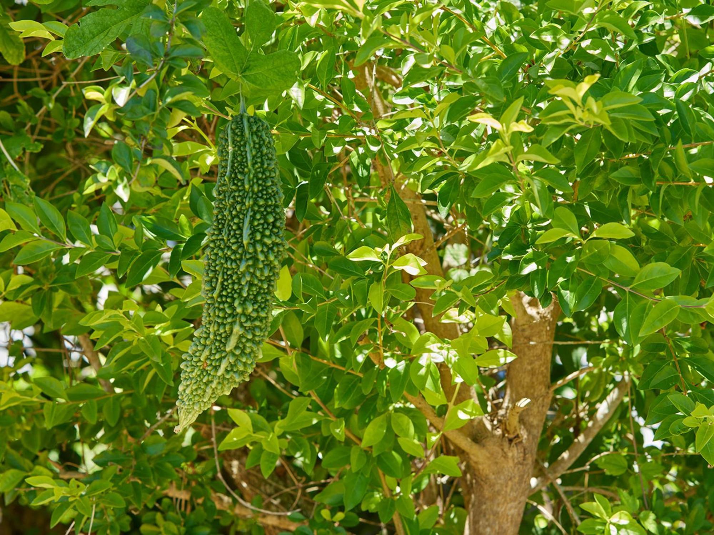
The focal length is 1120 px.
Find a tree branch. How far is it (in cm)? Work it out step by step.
Pixel: (586, 433)
Edges: (533, 490), (629, 376)
Span in pixels = √((629 - 533)² + (490 - 376)²) = 149 px
True span ≈ 16.3 cm
Distance from the camera = focal length · true span / span in pixels = 1120 · 16.3 / 149 = 122.5 cm
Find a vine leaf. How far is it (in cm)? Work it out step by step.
Pixel: (223, 42)
Edges: (207, 7), (237, 77)
Span in pixels = √((237 - 207)² + (77 - 7)²) = 76 px
True span ≈ 5.4 cm
Distance from the camera = focal length · true span / span in pixels = 1120 · 5.4 / 76 = 79.6 cm
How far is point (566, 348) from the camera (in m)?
1.305
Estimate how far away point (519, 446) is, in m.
1.169
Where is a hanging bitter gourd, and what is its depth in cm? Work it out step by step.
Pixel: (235, 267)
Edges: (184, 428), (261, 120)
Span in pixels = √((261 - 184)² + (428 - 120)²) = 317 px
True span ≈ 23.1 cm
Distance from the camera = focal length · true span / span in pixels = 1120 · 23.1 / 317 = 81.6 cm
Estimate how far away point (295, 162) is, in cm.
96.2
